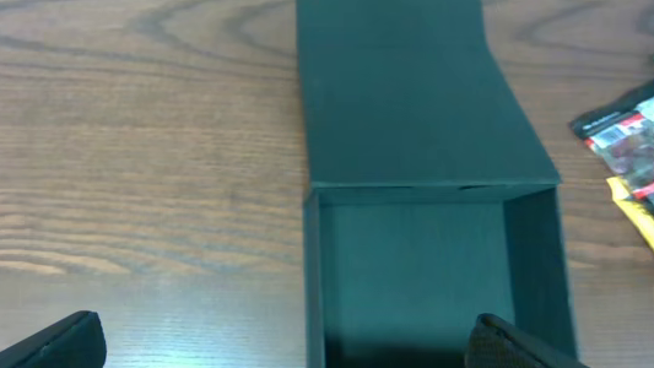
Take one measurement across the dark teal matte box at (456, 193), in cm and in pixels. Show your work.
True size ≈ 20.2 cm
Edges: (307, 198), (556, 191)
Size in the image = sqrt((556 - 307)^2 + (198 - 191)^2) = 249 px
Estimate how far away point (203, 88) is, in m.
0.403
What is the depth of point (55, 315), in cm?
36.4
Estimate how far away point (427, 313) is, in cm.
37.0
